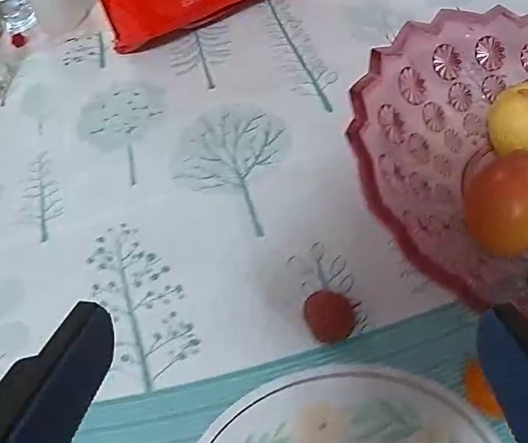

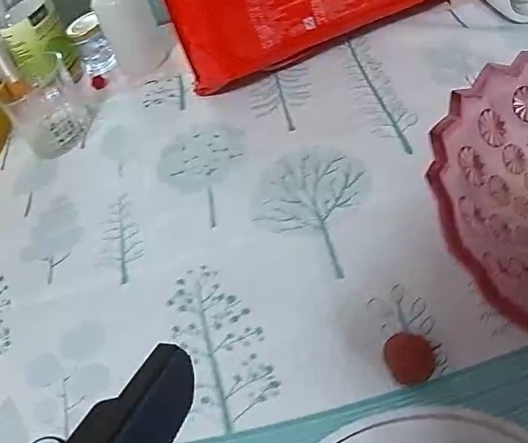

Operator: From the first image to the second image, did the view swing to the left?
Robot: Yes.
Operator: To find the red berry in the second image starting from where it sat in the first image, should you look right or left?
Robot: Right.
